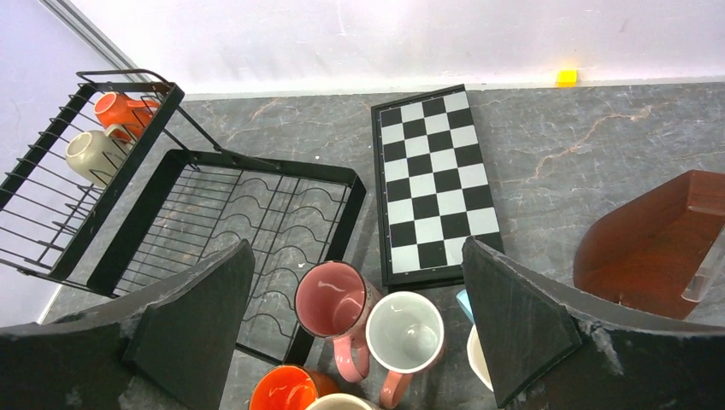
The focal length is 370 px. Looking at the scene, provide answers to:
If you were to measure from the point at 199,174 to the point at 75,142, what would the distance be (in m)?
0.251

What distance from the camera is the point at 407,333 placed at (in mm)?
455

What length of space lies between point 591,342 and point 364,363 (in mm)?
361

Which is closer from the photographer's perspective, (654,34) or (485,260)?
(485,260)

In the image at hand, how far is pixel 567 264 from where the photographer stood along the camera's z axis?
461mm

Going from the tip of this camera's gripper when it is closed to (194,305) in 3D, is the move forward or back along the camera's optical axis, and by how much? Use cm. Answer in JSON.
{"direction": "back", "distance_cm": 5.3}

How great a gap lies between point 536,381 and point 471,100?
1.974 ft

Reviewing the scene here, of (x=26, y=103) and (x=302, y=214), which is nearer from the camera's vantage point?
(x=302, y=214)

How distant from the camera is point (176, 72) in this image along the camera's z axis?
0.847 metres

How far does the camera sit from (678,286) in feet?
1.125

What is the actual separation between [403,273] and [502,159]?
0.776 feet

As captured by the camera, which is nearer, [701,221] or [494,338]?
[494,338]

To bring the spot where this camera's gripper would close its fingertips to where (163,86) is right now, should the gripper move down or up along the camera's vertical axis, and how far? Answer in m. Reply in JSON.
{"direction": "up", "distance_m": 0.169}

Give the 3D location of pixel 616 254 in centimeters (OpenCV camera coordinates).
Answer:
(24.8, 4.7, 35.5)

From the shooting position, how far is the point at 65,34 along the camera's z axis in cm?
74.9

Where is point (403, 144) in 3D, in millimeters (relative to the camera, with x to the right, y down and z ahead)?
(67, -96, 577)

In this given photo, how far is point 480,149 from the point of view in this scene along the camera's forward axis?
53.3 cm

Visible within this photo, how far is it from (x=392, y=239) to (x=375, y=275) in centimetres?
6.2

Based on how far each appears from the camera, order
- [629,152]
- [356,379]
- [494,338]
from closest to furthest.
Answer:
[494,338] → [356,379] → [629,152]

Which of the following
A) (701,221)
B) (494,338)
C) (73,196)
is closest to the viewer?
(494,338)

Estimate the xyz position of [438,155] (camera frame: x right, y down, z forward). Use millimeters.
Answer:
(115, -75, 549)

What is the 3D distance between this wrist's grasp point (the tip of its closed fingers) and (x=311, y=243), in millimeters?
420

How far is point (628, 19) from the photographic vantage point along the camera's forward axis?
1.626ft

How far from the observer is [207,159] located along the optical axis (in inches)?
27.21

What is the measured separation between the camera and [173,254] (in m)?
0.642

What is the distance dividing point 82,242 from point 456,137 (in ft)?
1.609

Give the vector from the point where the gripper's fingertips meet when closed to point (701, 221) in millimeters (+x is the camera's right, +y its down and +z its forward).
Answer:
(256, -5, 124)
